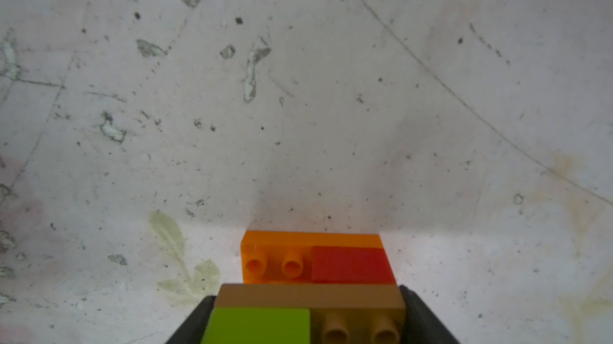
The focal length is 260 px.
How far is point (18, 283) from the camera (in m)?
0.140
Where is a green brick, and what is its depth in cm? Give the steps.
Position in the image: (254, 341)
Edges: (201, 341), (309, 343)
Span in pixels = √((309 − 201)² + (343 − 341)²) = 108 px
Actual span ≈ 3.1 cm
Distance from the camera = focal length × actual span / span in pixels = 260 × 3.1 / 108 = 7.5 cm
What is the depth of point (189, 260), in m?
0.130
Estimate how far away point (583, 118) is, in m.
0.102
